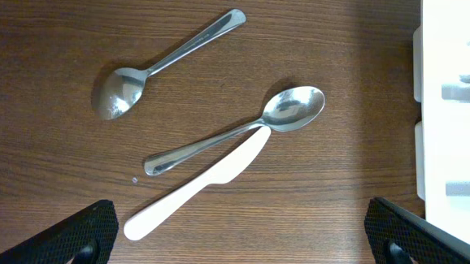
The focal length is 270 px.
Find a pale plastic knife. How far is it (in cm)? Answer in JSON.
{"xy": [221, 173], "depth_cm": 27.0}
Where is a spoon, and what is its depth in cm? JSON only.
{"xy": [293, 107], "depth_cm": 27.8}
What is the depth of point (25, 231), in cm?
25.9
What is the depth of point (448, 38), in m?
0.292
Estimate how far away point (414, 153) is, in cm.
28.4
